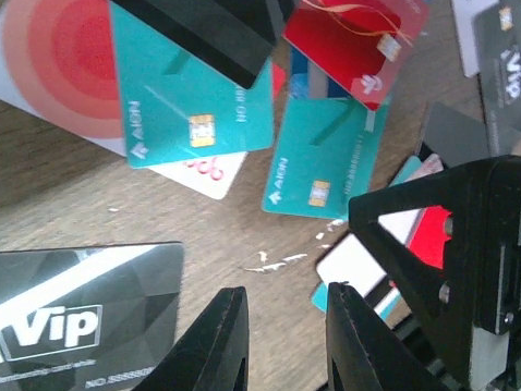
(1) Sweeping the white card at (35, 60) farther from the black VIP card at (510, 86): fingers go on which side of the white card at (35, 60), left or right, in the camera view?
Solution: right
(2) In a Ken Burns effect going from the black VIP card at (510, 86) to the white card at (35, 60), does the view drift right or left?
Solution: left
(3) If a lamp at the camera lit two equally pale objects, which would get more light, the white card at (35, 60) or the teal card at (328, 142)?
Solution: the white card
